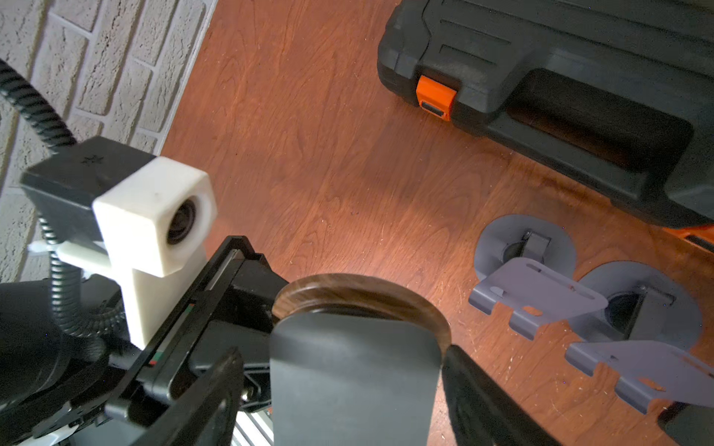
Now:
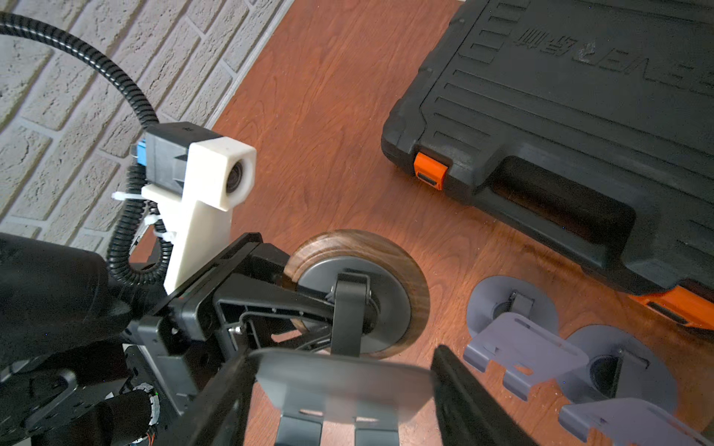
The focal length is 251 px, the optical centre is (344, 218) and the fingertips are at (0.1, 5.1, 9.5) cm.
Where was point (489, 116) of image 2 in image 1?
[510, 15]
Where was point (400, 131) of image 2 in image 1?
[398, 49]
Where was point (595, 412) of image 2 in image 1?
[606, 350]
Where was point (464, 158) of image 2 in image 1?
[477, 77]
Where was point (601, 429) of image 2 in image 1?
[609, 364]
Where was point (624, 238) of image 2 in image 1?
[673, 162]
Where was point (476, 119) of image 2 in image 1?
[493, 21]
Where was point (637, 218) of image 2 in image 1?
[695, 135]
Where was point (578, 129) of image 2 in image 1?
[630, 20]
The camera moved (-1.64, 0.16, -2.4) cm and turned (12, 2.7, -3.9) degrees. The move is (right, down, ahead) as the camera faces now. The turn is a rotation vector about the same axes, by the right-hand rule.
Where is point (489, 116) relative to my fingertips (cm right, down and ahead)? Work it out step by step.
In image 1: (510, 15)
Lens distortion: small, but non-square pixels can throw off triangulation
Estimated depth ≈ 24.6 cm
Right of the camera ≈ 14.2 cm
Down from the camera ≈ -9.4 cm
From the fingertips = (right, down, depth) − fingertips = (14.2, -9.4, 24.6) − (0.1, 5.1, 9.5) = (14.1, -14.5, 15.1) cm
Is that point where the fingertips would close? no
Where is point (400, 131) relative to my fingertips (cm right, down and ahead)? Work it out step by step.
In image 1: (398, 49)
Lens distortion: small
Corrected for the turn = (398, 49) rotated by (-12, -2.7, 3.9) degrees = (389, 121)
Shift in x = 389 − 400 = -11 px
Pixels from centre = 389 − 344 = 45 px
Depth = (focal length × move right − pixels from centre × move ahead) / shift = (251 × (-1.64) − 45 × (-2.4)) / (-11) = (-411.64 − (-108)) / (-11) = -303.64 / (-11) = 27.6 cm
Right of the camera ≈ 6.2 cm
Down from the camera ≈ -9.0 cm
From the fingertips = (right, down, depth) − fingertips = (6.2, -9.0, 27.6) − (0.1, 5.1, 9.5) = (6.1, -14.1, 18.1) cm
Is that point where the fingertips would close? no
